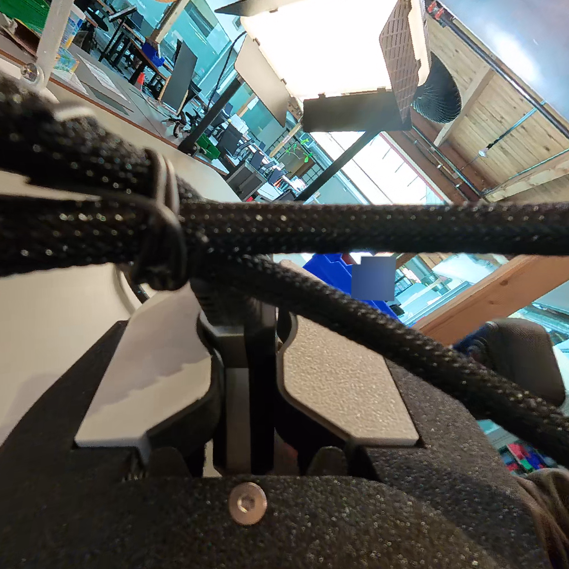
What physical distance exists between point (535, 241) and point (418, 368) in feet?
0.094

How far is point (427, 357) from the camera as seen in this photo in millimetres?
64

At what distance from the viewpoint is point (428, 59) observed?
1.778ft

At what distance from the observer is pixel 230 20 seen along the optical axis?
4893 millimetres

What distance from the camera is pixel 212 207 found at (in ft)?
0.177

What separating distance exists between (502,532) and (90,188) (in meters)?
0.085

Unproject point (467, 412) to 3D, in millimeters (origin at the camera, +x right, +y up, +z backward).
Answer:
(38, -27, -73)

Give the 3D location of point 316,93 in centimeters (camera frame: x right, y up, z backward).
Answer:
(5.7, 39.4, -66.8)

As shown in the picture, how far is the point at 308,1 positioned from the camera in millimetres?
465

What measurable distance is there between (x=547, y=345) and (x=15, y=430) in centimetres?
20.2

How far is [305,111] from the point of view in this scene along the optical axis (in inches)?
27.85

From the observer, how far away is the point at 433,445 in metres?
0.065

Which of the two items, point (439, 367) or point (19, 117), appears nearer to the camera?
point (19, 117)

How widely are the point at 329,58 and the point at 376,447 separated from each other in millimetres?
656

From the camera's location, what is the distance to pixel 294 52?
57.2cm

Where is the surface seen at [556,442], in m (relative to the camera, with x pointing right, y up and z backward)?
(0.047, -0.028, -0.061)

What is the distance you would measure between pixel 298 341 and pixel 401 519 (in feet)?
0.147

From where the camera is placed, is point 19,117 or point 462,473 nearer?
point 19,117

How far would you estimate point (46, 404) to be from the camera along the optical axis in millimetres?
63

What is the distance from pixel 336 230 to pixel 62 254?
4.2cm
